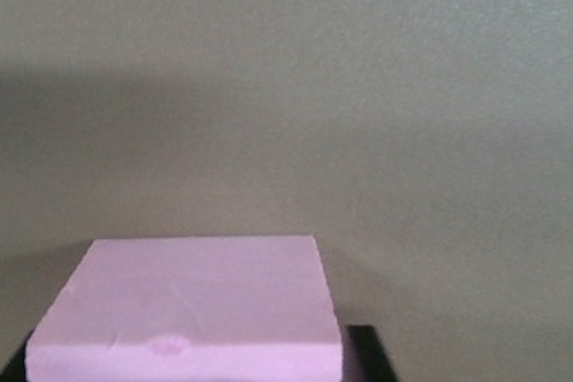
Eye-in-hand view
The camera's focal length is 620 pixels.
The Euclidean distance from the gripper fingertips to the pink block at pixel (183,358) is 0.051 metres.
